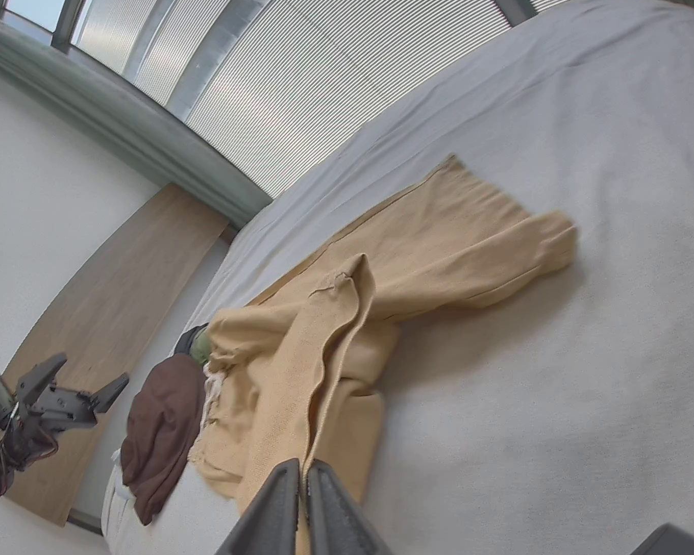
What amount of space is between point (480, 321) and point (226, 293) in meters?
0.67

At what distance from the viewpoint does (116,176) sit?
99.8 centimetres

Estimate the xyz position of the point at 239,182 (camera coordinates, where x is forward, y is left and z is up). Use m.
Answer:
(1.207, 0.506, 0.476)

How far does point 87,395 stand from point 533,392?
447mm

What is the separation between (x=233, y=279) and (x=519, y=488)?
778 mm

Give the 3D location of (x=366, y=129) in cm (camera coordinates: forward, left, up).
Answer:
(87.2, -7.9, 50.6)

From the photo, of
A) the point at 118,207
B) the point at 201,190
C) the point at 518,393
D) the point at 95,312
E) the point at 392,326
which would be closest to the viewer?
the point at 518,393

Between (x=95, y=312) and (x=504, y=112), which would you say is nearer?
(x=504, y=112)

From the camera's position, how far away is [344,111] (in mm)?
1067

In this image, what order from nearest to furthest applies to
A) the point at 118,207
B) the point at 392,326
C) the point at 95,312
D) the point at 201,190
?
the point at 392,326, the point at 95,312, the point at 118,207, the point at 201,190

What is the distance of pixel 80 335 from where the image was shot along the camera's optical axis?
60.2 centimetres

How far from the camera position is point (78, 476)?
0.39m

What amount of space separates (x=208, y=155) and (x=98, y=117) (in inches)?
25.16

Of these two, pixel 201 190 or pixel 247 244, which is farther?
pixel 201 190

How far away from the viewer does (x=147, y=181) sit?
112.9cm

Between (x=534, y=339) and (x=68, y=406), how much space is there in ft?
1.46

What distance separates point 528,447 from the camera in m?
0.10

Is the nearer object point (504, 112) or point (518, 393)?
point (518, 393)

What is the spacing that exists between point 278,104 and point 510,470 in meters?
1.32

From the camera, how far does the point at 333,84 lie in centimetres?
99.3

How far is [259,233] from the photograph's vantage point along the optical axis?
37.13 inches

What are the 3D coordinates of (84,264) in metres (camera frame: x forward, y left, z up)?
(0.714, 0.982, 0.094)

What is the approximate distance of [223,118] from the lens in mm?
1076
